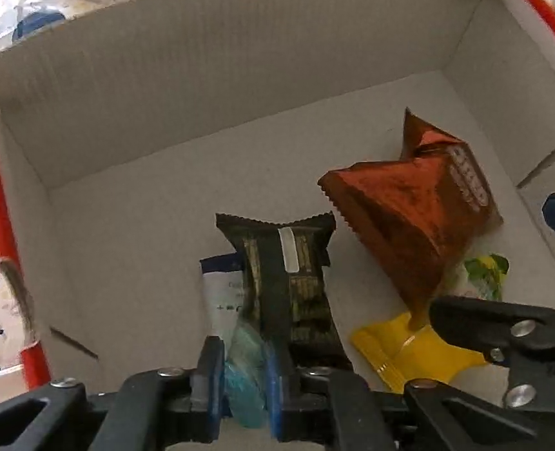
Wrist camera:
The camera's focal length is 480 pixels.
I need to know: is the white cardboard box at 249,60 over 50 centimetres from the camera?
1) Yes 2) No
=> 2) No
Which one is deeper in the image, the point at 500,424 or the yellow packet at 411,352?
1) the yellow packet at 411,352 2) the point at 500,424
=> 1) the yellow packet at 411,352
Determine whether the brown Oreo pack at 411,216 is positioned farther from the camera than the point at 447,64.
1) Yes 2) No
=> 2) No
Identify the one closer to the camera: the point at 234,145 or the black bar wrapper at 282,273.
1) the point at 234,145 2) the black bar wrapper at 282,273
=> 2) the black bar wrapper at 282,273
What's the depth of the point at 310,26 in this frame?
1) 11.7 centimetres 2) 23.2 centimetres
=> 2) 23.2 centimetres
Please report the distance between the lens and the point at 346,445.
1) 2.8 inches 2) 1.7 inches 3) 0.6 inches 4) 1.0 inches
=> 1) 2.8 inches
